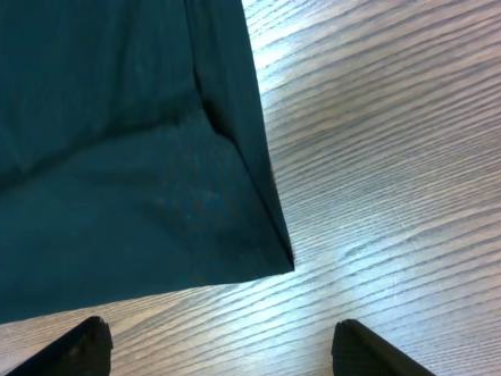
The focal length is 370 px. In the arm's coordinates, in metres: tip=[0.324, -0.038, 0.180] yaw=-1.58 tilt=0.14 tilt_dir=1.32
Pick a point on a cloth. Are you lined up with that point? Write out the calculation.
Cloth: pixel (68, 192)
Spot straight below the gripper: (257, 151)
Gap right in the image: about -0.155 m
Gap up in the image: about -0.041 m
Image right, in the arm's axes = (cos(yaw), sin(yaw)) = (cos(-1.58), sin(-1.58)) = (-0.009, -1.000)
Image up, in the arm's axes = (-sin(yaw), cos(yaw)) = (1.000, -0.009)
Move = gap right * image right + gap up * image up = -0.155 * (-0.009, -1.000) + (-0.041) * (1.000, -0.009) = (-0.040, 0.155) m
New position = tip + move = (0.324, -0.038) + (-0.040, 0.155) = (0.284, 0.117) m
Distance to move = sqrt((-0.040)^2 + 0.155^2) = 0.160 m
Lined up (within 0.02 m)? 0.160 >= 0.02, so no
